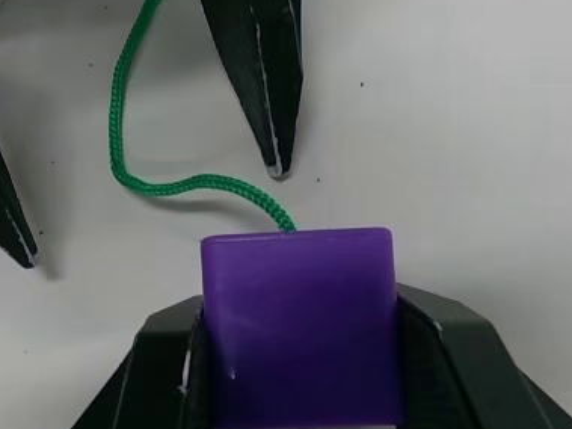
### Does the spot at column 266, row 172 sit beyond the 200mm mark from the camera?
nope

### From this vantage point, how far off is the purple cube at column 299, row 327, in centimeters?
8.2cm

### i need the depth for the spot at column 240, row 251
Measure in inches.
3.3in

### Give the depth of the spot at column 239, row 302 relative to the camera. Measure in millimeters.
83mm

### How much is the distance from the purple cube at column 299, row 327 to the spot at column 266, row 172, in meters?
0.042m

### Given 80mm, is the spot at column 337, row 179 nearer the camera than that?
nope

